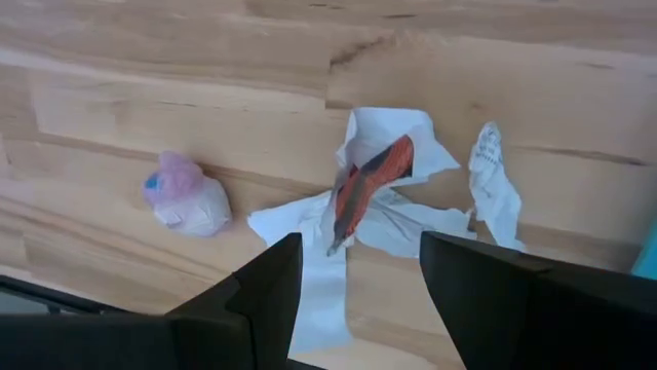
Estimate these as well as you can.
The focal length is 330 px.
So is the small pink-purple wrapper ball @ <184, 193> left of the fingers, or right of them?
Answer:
left
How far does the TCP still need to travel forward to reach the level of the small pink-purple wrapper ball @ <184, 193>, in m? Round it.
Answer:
The small pink-purple wrapper ball @ <184, 193>: 0.08m.
